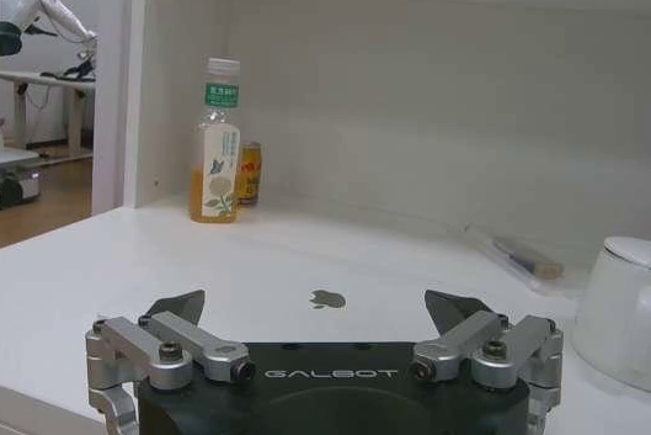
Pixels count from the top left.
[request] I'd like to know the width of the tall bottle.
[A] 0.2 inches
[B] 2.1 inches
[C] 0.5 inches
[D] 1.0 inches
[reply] B
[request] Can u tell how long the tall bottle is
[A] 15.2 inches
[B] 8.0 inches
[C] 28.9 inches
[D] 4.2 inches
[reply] B
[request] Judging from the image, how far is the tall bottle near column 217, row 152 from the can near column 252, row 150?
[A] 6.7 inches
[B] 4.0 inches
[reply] B
